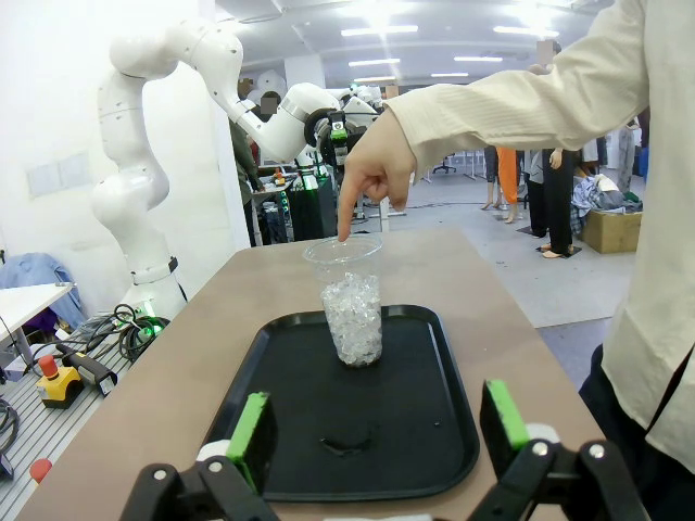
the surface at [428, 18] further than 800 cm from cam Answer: No.
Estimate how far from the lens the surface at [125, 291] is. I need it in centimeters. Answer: About 211.8 cm.
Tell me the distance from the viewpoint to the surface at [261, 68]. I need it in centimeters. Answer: About 520.2 cm.
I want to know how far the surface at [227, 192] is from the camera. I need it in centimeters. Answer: About 181.5 cm.
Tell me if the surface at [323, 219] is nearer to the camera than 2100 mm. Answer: No.
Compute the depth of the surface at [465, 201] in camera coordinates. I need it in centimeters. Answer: About 510.4 cm.
